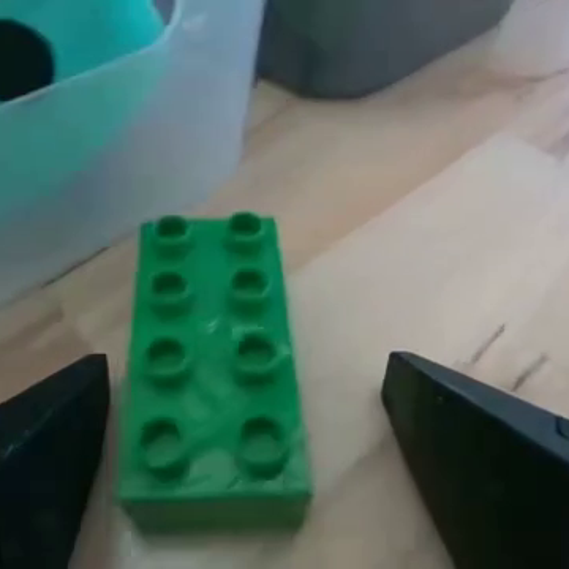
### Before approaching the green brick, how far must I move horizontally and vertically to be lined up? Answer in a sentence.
To aim the arm at the green brick, jog it 1.0 cm left and 1.1 cm up.

